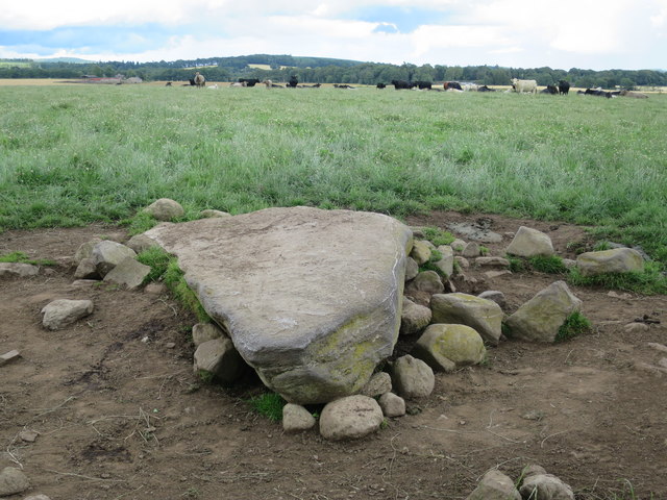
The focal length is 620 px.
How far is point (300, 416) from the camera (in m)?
3.895
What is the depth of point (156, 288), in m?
5.949
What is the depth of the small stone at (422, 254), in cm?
634.0
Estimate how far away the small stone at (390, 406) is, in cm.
406.2
